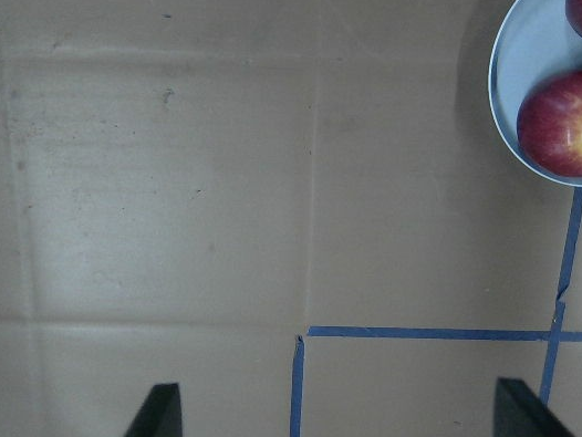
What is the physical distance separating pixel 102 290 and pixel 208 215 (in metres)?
0.12

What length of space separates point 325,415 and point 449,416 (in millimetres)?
120

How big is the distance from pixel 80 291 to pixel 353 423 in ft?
0.93

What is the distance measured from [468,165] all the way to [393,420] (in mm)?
255

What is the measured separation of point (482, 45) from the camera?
1.339ft

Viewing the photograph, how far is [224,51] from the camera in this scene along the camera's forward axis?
0.41 metres

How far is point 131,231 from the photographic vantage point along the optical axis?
17.54 inches

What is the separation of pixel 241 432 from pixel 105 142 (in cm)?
30.0

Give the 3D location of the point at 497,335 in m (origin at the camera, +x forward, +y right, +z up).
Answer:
(0.475, 0.191, -0.108)

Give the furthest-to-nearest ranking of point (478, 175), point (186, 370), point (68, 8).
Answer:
point (186, 370), point (478, 175), point (68, 8)

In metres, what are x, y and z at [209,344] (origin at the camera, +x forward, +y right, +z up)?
(0.475, -0.075, -0.116)

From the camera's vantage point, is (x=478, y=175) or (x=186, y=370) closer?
(x=478, y=175)

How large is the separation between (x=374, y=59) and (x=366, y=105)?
37 millimetres

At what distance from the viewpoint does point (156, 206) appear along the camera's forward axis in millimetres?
440

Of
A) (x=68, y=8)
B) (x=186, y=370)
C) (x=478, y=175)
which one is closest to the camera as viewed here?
(x=68, y=8)

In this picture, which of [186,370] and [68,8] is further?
[186,370]

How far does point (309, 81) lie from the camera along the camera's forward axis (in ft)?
1.36

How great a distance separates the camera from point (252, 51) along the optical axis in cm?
40.8

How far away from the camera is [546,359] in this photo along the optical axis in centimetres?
48.2

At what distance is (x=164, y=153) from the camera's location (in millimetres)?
428

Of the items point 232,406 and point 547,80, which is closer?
point 547,80

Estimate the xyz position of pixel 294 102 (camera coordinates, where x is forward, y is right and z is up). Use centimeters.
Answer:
(41.9, 0.3, 9.5)

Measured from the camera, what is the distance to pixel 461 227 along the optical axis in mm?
447
